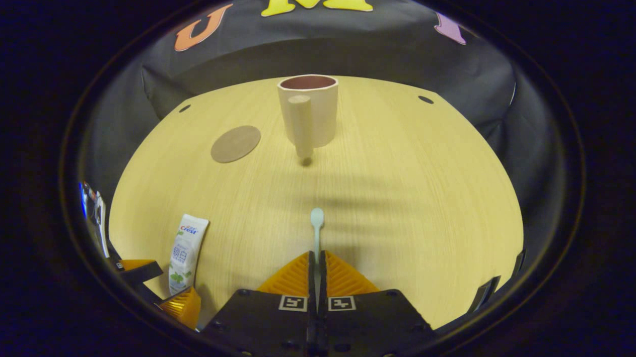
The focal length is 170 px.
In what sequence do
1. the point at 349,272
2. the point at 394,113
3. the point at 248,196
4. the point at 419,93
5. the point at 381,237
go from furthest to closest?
the point at 419,93 > the point at 394,113 > the point at 248,196 > the point at 381,237 > the point at 349,272

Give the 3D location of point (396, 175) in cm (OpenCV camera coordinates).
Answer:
(10.4, -0.6, 20.4)

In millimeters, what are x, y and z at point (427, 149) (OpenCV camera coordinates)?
(186, -63, 238)

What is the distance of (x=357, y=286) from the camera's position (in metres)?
0.08

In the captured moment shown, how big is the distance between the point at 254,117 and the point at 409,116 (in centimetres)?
32.3

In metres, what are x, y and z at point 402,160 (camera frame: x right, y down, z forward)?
(0.123, -0.033, 0.221)

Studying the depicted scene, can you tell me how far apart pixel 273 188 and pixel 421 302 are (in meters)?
0.24

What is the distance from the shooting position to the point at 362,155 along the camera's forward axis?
0.23 meters

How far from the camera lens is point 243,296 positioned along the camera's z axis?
0.06 m

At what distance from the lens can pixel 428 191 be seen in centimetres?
18.7

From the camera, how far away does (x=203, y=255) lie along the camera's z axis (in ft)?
0.46

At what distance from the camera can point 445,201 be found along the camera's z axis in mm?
177

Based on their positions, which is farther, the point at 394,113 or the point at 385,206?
the point at 394,113

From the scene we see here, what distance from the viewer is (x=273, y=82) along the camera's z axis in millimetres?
436

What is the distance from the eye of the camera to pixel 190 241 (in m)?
0.14

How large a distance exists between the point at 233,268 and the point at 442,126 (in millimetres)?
479

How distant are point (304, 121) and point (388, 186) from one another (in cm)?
13.1

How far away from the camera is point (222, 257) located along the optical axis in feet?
0.47

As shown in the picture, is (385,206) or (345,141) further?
(345,141)

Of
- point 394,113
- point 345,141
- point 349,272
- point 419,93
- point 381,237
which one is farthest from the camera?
point 419,93

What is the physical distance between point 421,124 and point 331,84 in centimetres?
21.2

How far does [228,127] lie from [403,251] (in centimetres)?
36.8
